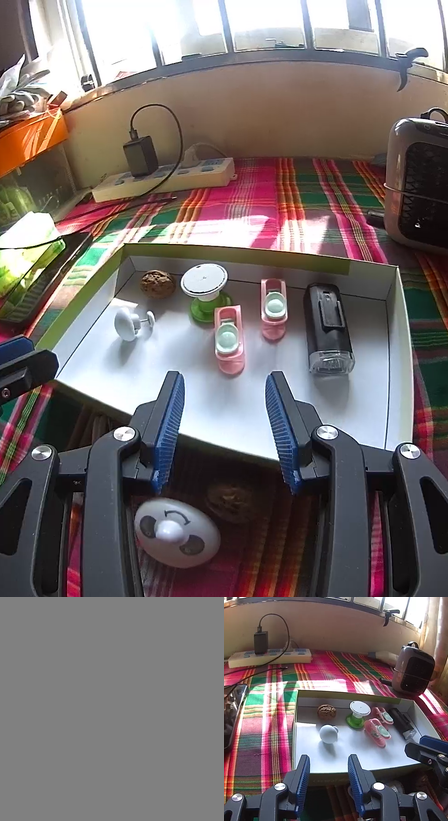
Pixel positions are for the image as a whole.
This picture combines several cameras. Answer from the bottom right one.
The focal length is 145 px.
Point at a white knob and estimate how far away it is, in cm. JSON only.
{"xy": [328, 733], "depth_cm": 19.3}
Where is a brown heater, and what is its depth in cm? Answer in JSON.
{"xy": [413, 670], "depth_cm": 30.8}
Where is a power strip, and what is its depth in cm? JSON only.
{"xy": [270, 657], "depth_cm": 36.0}
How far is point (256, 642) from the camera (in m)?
0.331
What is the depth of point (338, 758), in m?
0.189
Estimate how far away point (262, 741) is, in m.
0.188
